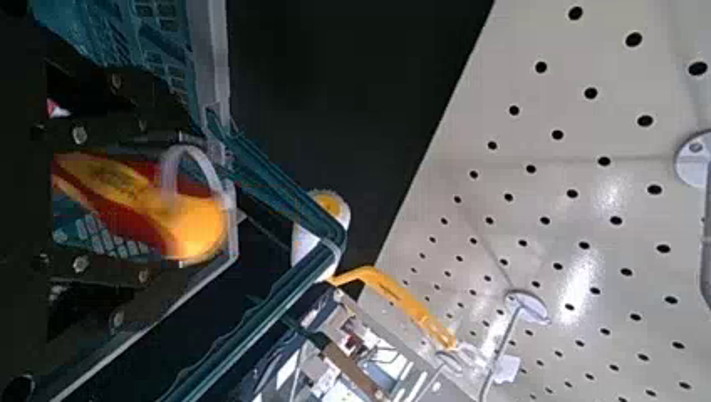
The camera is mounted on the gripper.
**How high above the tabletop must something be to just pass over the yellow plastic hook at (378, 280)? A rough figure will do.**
9 cm

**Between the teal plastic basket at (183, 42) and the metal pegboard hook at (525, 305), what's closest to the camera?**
the teal plastic basket

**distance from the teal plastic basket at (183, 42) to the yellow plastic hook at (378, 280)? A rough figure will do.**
21 cm

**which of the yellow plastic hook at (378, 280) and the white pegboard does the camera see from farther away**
the yellow plastic hook

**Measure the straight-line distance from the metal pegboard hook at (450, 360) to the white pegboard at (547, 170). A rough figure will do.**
29 cm

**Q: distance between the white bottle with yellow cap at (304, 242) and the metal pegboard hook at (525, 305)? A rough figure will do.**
19 cm

